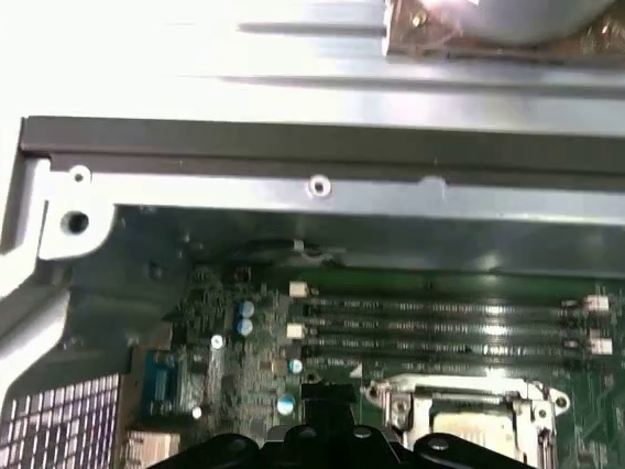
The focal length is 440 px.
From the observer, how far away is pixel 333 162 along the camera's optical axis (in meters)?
0.09

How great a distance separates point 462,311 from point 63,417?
0.615ft

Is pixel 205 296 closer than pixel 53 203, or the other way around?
pixel 53 203

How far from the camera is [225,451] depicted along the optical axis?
4.15 inches

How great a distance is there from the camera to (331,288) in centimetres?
23.3

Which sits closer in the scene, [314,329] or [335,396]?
[335,396]

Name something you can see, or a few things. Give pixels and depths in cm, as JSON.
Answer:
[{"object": "cpu", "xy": [475, 429], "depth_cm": 21.4}]

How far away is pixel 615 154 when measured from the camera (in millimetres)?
89

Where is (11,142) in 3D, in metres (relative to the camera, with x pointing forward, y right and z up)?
(0.088, -0.063, 0.019)

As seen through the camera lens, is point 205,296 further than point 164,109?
No

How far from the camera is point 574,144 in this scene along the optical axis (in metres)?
0.09

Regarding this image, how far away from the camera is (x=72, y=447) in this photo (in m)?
0.15

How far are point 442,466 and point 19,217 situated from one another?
0.360ft

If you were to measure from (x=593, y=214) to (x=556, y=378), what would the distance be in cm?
17.3

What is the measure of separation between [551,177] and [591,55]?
248mm

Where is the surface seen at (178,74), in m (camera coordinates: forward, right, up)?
(0.274, -0.085, 0.102)

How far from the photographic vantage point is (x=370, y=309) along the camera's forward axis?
0.23 m

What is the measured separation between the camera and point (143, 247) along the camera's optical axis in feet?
0.45
